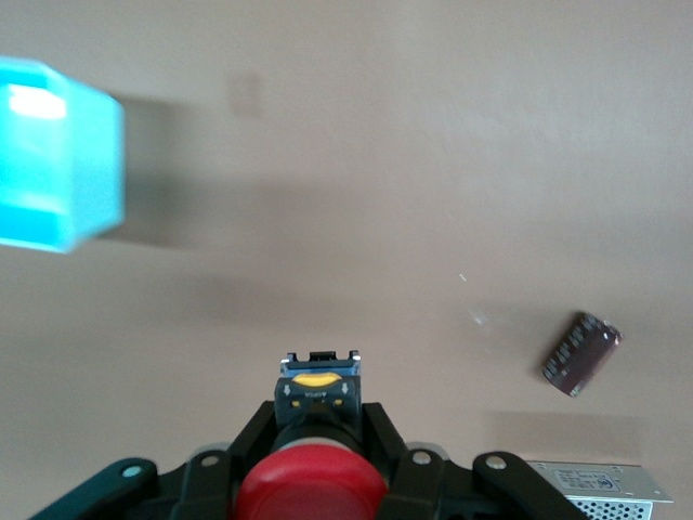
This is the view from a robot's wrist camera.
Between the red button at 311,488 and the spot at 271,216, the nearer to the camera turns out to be the red button at 311,488.
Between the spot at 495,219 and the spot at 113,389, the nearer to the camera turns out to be the spot at 495,219.
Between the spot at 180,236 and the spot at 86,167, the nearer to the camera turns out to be the spot at 86,167.
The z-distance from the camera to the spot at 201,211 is 0.32 m.
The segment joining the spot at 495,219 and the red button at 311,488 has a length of 0.26 m.
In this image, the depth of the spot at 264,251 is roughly 0.33 m.
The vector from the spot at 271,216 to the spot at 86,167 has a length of 0.13 m.
